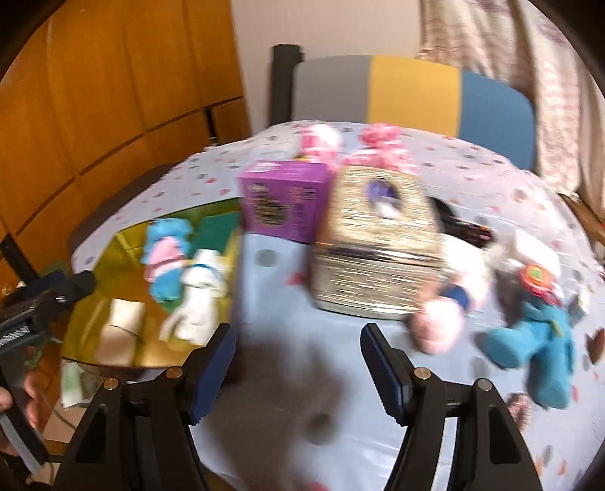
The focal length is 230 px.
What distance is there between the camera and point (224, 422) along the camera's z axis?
17.5 centimetres

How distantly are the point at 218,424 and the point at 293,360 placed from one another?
10.2cm

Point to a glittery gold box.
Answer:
(378, 246)

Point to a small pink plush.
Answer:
[438,324]

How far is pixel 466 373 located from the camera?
181 millimetres

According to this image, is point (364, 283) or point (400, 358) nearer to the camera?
point (400, 358)

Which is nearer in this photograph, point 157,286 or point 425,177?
point 157,286

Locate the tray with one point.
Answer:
(83,302)

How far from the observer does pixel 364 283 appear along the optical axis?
0.204 metres

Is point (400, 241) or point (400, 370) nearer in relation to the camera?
point (400, 370)

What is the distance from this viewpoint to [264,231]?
0.353 metres

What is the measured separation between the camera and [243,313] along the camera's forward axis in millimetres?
265

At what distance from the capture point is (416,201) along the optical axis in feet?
0.717

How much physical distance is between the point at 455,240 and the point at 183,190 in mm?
614

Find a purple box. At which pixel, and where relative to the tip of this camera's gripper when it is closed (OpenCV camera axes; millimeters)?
[284, 199], offset (-19, -120, 166)

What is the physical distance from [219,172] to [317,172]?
0.402 metres

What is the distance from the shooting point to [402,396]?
6.4 centimetres

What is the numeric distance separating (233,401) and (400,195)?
271 millimetres

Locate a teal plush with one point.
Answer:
(536,335)

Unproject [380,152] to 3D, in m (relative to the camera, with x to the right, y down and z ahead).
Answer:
(0.115, -0.154, 0.280)

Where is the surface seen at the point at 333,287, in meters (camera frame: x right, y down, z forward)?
(0.034, 0.022, 0.219)

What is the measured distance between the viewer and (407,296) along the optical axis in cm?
20.2
